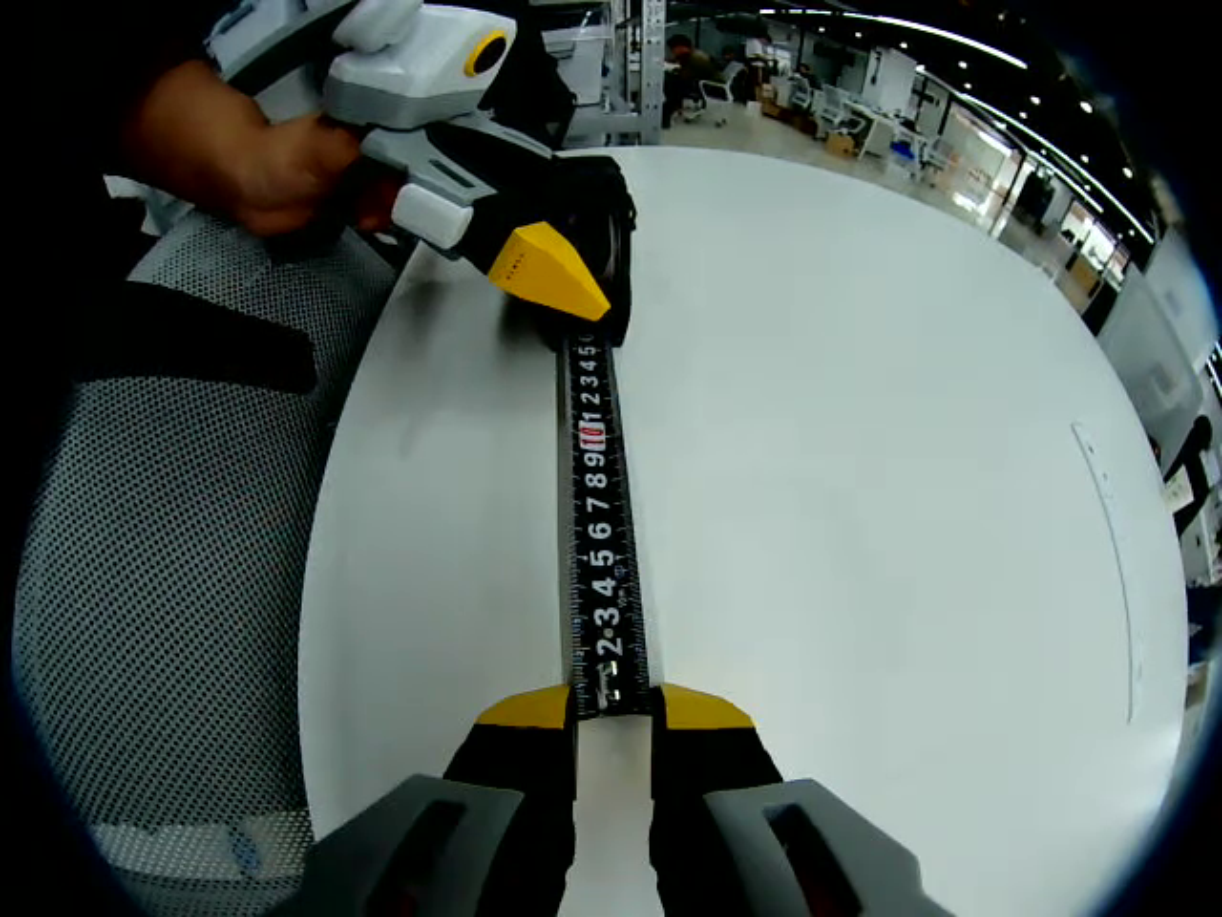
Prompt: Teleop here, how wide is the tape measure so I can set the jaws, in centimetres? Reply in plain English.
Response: The tape measure: about 2.3 cm.

